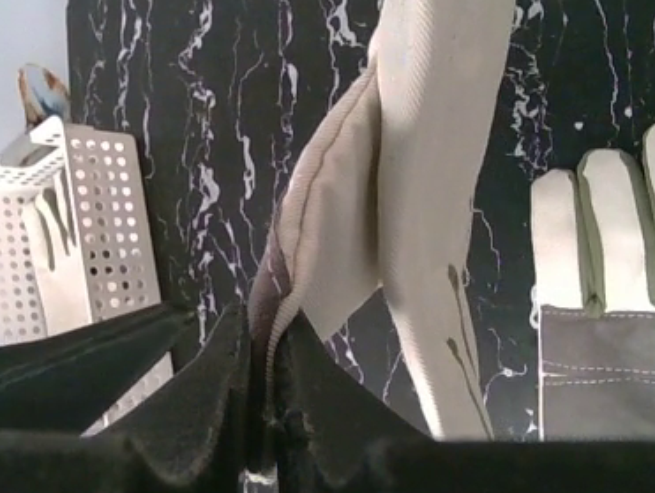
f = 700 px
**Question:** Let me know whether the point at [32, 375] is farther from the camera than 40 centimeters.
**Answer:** Nope

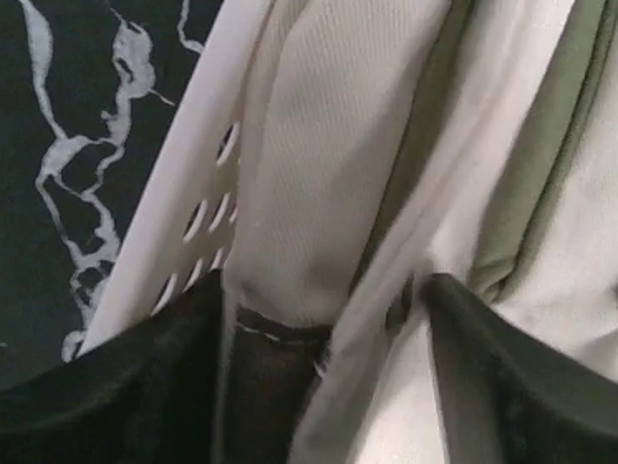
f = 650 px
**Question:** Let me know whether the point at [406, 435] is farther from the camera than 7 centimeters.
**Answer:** Yep

